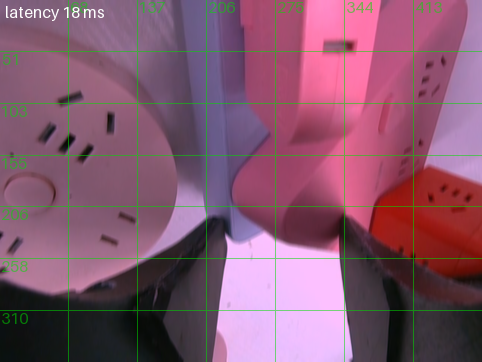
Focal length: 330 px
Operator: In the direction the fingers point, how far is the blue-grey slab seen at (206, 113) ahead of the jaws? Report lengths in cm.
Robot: 1.5 centimeters
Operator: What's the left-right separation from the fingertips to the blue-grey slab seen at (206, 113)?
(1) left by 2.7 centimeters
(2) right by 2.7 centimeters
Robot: 1
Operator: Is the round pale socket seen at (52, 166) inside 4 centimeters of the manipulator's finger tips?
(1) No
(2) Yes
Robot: 1
